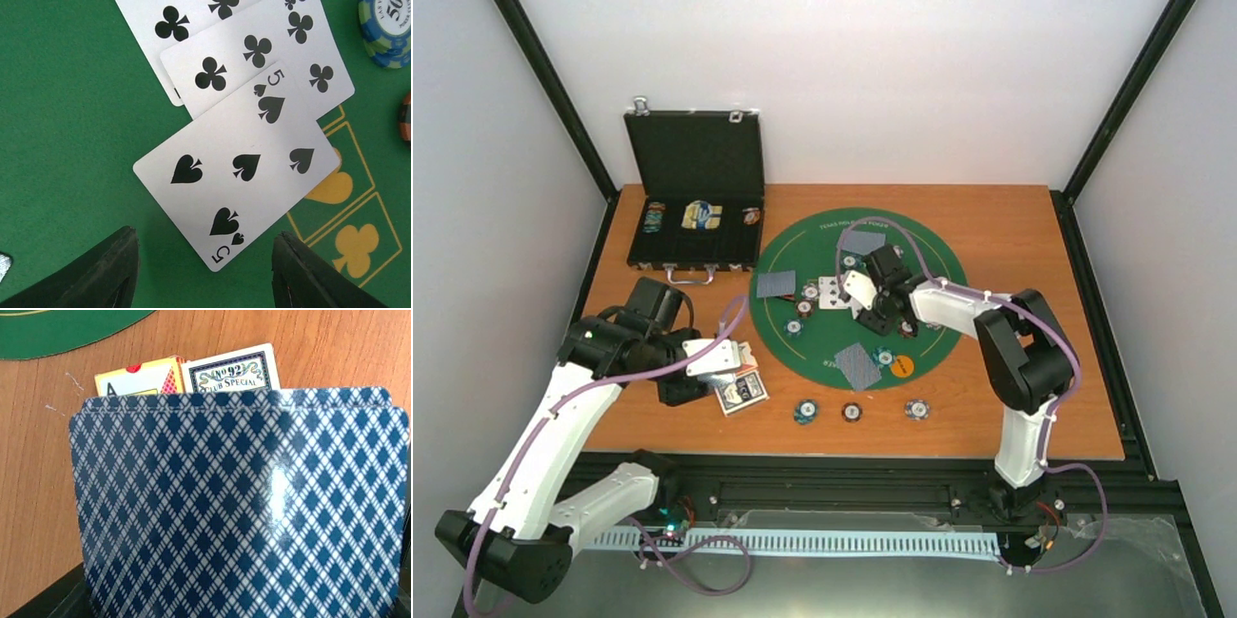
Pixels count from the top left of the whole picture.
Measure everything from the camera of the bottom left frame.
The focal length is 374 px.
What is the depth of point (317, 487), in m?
0.057
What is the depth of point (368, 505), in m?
0.060
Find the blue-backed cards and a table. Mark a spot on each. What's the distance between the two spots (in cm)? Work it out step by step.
Blue-backed cards: at (241, 539), depth ≈ 5.6 cm
Table: at (13, 493), depth ≈ 31.5 cm
Gap in the image plane ≈ 19.4 cm
Depth gap = 31.5 - 5.6 = 25.9 cm
Straight-line distance = √(gap in the image plane² + depth gap²) = √(19.4² + 25.9²) = 32.4 cm
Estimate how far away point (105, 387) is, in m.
0.269
